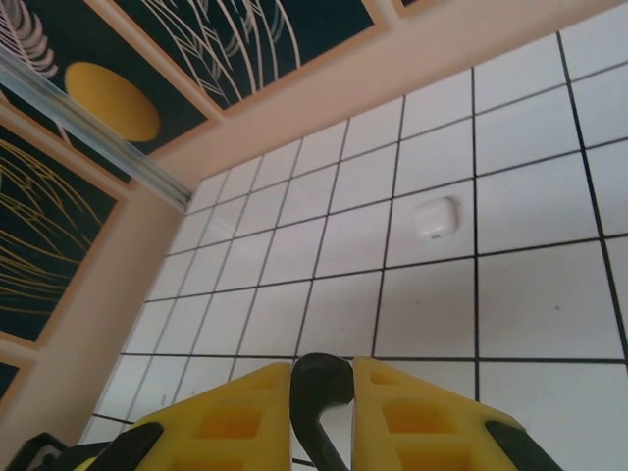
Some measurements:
closer to viewer pixel x=333, y=428 vs pixel x=474, y=374: pixel x=474, y=374
pixel x=534, y=213 camera depth: 35.8 cm
lens-to-pixel x=115, y=43 distance: 61.7 cm
Euclidean pixel x=62, y=324–pixel x=546, y=105: 80.5 cm
pixel x=62, y=324 distance to camera: 68.4 cm
distance between pixel x=534, y=213 and pixel x=115, y=43: 65.3 cm
